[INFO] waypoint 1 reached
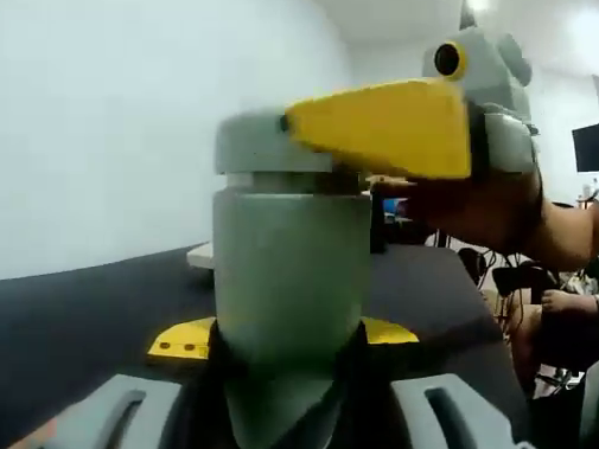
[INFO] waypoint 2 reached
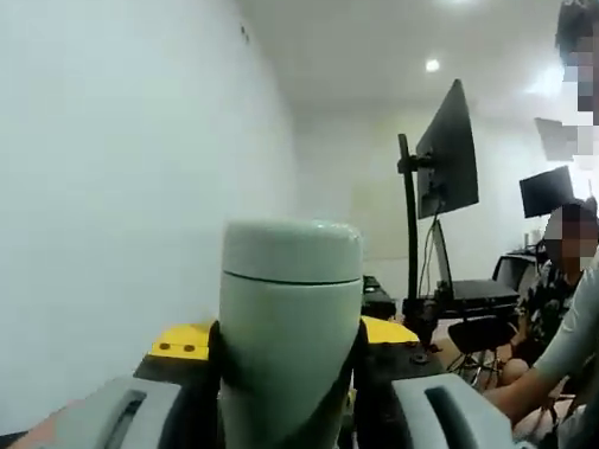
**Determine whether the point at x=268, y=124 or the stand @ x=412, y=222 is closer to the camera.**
stand @ x=412, y=222

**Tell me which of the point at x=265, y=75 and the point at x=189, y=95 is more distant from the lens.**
point at x=265, y=75

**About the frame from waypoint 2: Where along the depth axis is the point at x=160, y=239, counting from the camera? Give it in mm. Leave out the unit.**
573

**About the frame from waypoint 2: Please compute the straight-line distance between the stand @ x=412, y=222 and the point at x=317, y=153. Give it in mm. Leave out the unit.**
1811

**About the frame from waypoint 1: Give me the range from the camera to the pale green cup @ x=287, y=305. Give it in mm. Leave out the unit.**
74

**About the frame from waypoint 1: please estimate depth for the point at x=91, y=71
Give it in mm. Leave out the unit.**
326

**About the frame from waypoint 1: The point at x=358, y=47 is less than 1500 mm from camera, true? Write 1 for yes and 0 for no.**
0

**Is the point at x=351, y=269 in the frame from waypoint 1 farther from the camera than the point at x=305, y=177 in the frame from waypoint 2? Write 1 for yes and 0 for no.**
0

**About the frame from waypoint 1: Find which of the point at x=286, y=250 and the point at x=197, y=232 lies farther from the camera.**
point at x=197, y=232

